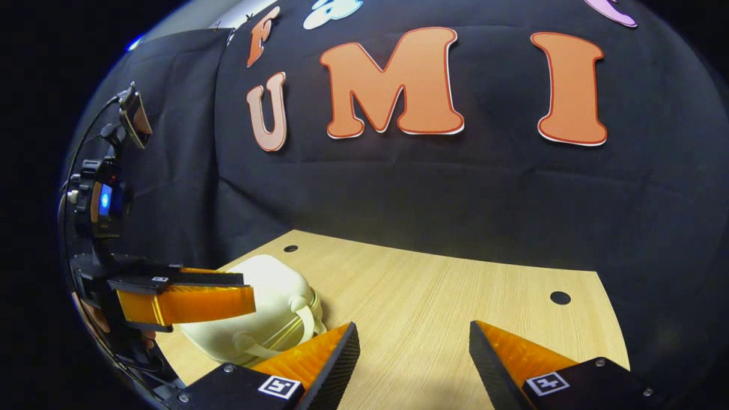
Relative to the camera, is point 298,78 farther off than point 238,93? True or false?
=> False.
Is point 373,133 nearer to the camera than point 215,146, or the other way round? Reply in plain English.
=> Between point 215,146 and point 373,133, the one that comes first in depth is point 373,133.
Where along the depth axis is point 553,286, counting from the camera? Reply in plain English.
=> In camera coordinates, point 553,286 has a depth of 42.4 centimetres.
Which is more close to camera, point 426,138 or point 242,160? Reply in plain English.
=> Of point 426,138 and point 242,160, the one in front from the camera's view is point 426,138.
